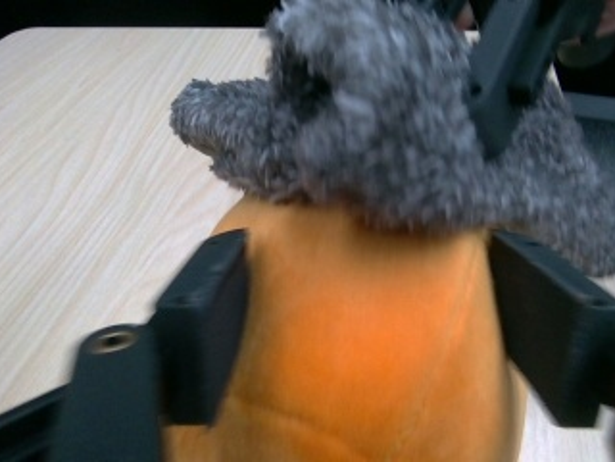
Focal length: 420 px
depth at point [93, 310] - 23 cm.
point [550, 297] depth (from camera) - 7 cm.
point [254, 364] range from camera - 9 cm.
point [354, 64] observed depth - 9 cm.
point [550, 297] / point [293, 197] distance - 6 cm.
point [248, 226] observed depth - 10 cm.
